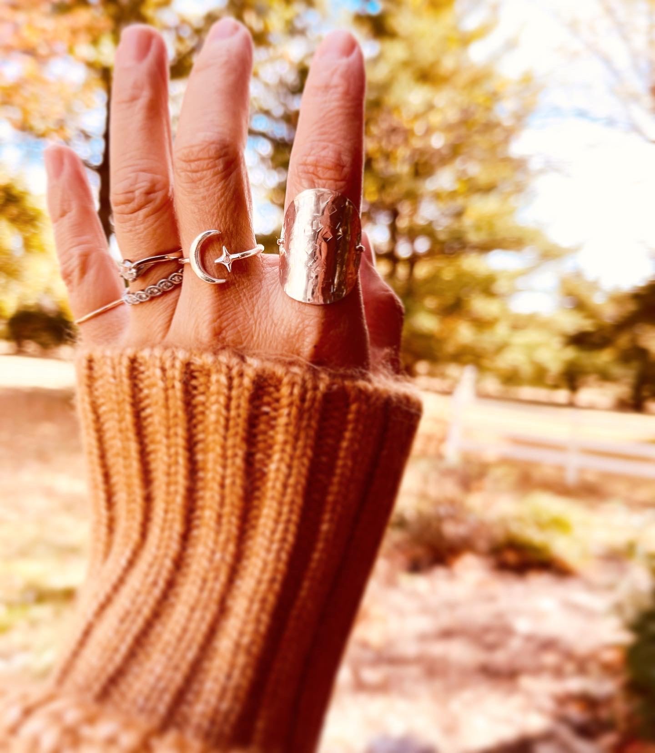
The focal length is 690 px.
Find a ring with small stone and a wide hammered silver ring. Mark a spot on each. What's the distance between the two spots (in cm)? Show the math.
Ring with small stone: pixel (144, 263), depth ≈ 17.0 cm
Wide hammered silver ring: pixel (319, 247), depth ≈ 15.3 cm
Gap across the image ≈ 4.4 cm
Depth gap = 17.0 − 15.3 = 1.7 cm
Distance = √(gap across the image² + depth gap²) = √(4.4² + 1.7²) = 4.7 cm
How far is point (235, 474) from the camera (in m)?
0.163
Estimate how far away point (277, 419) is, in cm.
15.7
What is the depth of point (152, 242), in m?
0.170
